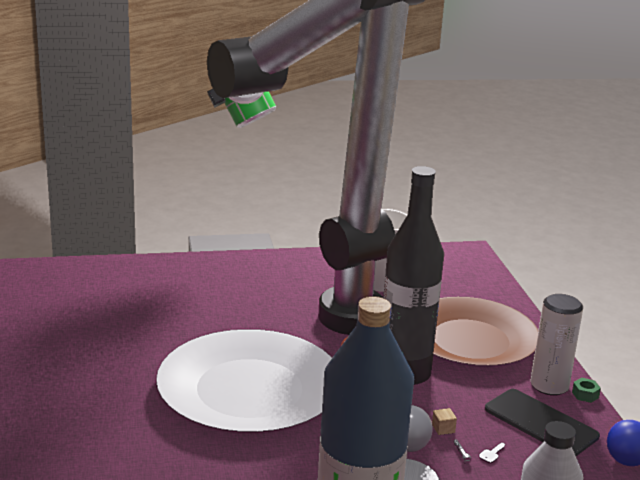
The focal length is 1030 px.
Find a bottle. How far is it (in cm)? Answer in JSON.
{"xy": [366, 402], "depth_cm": 96.7}
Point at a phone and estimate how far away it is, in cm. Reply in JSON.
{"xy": [536, 418], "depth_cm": 134.6}
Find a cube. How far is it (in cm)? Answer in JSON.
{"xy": [444, 421], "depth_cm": 130.8}
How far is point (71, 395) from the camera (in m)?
1.356
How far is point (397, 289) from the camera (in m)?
1.363
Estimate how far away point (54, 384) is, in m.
1.378
